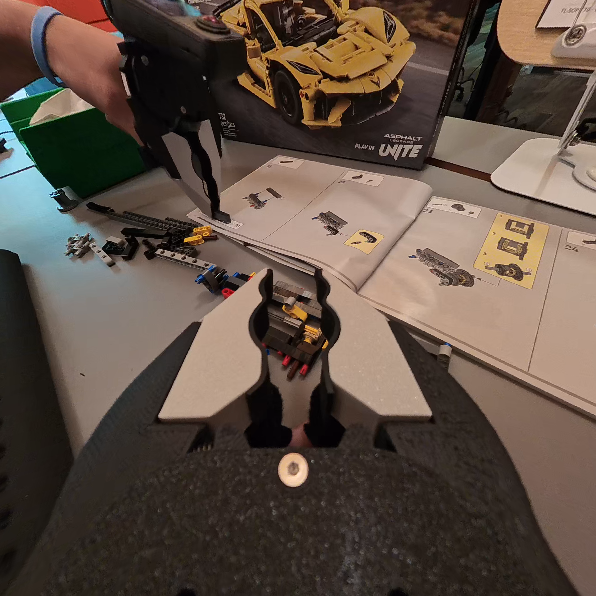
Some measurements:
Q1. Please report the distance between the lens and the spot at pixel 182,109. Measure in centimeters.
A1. It's roughly 24.6cm from the lens.

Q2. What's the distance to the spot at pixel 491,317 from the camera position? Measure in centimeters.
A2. The depth is 20.2cm.

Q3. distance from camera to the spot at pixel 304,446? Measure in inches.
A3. Somewhere near 6.4in.

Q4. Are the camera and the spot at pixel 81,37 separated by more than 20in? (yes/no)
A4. No

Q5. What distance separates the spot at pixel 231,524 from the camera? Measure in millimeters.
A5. About 43mm.

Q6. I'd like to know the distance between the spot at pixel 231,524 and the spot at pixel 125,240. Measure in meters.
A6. ~0.345m

